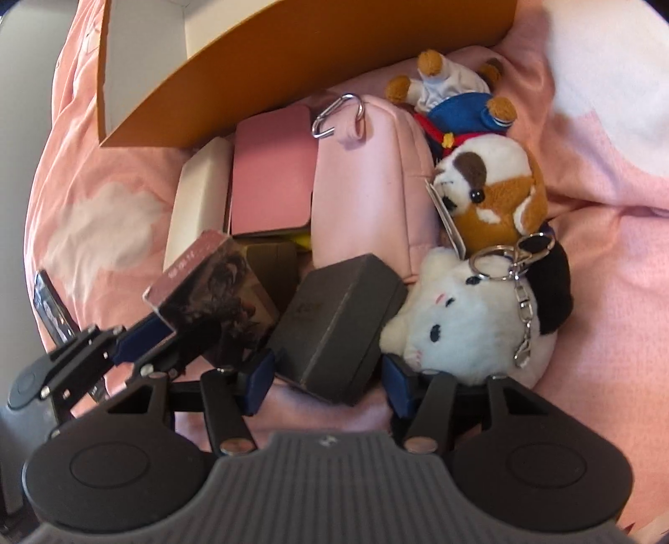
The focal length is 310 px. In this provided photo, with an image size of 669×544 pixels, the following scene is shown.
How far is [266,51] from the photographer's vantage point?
0.135 metres

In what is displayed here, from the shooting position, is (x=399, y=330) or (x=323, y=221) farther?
(x=323, y=221)

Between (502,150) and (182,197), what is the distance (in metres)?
0.248

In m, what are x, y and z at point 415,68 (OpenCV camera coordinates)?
(0.058, -0.143, 0.169)

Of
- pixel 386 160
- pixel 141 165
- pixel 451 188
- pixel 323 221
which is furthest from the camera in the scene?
pixel 141 165

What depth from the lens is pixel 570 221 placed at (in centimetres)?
13.0

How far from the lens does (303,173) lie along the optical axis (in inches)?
8.72

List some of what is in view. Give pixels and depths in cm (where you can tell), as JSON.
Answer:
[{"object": "phone", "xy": [52, 309]}, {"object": "sailor bear plush", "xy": [455, 92], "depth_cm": 13.6}, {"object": "white cat plush", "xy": [472, 317], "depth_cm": 10.4}, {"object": "dark grey box", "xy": [335, 327], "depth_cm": 14.2}, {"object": "pink pouch", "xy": [367, 184], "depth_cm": 17.3}, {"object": "brown-and-white plush", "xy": [493, 188], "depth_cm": 12.7}]

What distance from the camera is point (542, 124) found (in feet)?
0.457

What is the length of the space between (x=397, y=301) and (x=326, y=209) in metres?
0.084

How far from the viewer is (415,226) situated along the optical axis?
16.1cm

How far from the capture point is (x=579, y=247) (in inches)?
4.91

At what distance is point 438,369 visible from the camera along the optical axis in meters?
0.109

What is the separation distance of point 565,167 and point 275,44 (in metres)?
0.171

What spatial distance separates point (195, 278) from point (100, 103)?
19.1 centimetres

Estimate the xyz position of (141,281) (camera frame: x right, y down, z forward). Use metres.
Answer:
(-0.164, 0.000, 0.239)

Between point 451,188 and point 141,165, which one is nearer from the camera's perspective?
point 451,188

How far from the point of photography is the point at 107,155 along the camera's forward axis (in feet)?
0.759
